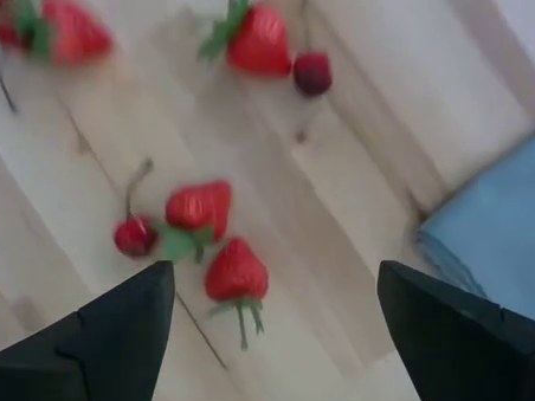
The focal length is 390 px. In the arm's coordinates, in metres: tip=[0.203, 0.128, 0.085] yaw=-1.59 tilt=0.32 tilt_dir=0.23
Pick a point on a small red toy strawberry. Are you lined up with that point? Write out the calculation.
Small red toy strawberry: pixel (237, 272)
Going straight down, the gripper lands at: (284, 237)
Offset right in the image ≈ -0.023 m
Offset up in the image ≈ -0.013 m
Image right, in the arm's axes = (cos(yaw), sin(yaw)) = (cos(-1.59), sin(-1.59)) = (-0.019, -1.000)
Image up, in the arm's axes = (-sin(yaw), cos(yaw)) = (1.000, -0.019)
Move = offset right · image right + offset up · image up = -0.023 · (-0.019, -1.000) + (-0.013) · (1.000, -0.019) = (-0.013, 0.023) m
Goal = tip + move = (0.203, 0.128) + (-0.013, 0.023) = (0.190, 0.151) m
Length of the move = √((-0.013)² + 0.023²) = 0.026 m
Lined up (within 0.02 m)? 0.026 ≥ 0.02, so no
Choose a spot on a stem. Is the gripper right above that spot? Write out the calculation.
Stem: pixel (146, 167)
Going straight down, the gripper lands at: (284, 237)
Offset right in the image ≈ -0.076 m
Offset up in the image ≈ 0.038 m
Image right, in the arm's axes = (cos(yaw), sin(yaw)) = (cos(-1.59), sin(-1.59)) = (-0.019, -1.000)
Image up, in the arm's axes = (-sin(yaw), cos(yaw)) = (1.000, -0.019)
Move = offset right · image right + offset up · image up = -0.076 · (-0.019, -1.000) + 0.038 · (1.000, -0.019) = (0.039, 0.075) m
Goal = tip + move = (0.203, 0.128) + (0.039, 0.075) = (0.242, 0.203) m
Length of the move = √(0.039² + 0.075²) = 0.085 m
Lined up (within 0.02 m)? 0.085 ≥ 0.02, so no
